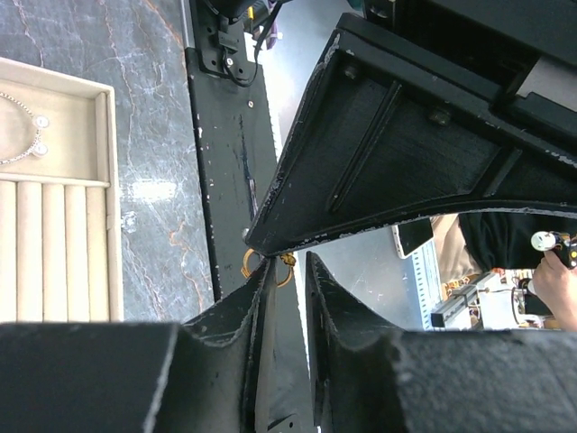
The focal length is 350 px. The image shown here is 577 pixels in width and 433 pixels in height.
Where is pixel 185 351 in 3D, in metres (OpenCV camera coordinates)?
(-0.012, 0.015, 0.039)

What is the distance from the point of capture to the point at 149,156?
0.345 m

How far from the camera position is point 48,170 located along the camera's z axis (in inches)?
10.91

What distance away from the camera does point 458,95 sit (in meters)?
0.093

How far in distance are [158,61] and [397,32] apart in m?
0.338

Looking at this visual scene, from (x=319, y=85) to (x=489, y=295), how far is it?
1002 mm

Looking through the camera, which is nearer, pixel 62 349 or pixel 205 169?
pixel 62 349

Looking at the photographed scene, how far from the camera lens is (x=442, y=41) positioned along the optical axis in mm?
97

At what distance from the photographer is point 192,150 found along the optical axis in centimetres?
38.2

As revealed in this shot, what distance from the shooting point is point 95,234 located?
28.5 centimetres

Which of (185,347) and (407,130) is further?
(407,130)

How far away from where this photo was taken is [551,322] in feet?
2.984

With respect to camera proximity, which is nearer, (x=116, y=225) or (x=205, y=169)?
(x=116, y=225)

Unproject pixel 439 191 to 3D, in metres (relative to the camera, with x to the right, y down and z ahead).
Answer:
(0.045, -0.008, 0.109)

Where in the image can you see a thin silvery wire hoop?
(20,135)

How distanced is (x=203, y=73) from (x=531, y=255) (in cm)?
108.0

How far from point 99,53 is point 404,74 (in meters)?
0.330

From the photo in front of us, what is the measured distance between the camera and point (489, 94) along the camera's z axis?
0.297ft
